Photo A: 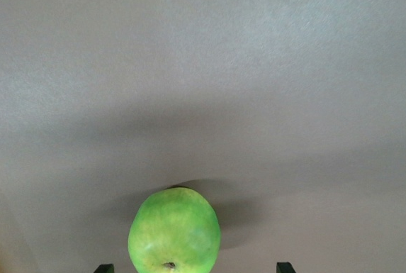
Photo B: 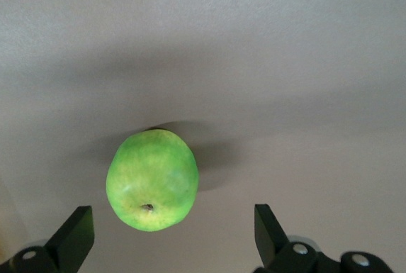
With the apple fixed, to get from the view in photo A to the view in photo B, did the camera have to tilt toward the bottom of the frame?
yes
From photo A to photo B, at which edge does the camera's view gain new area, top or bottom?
bottom
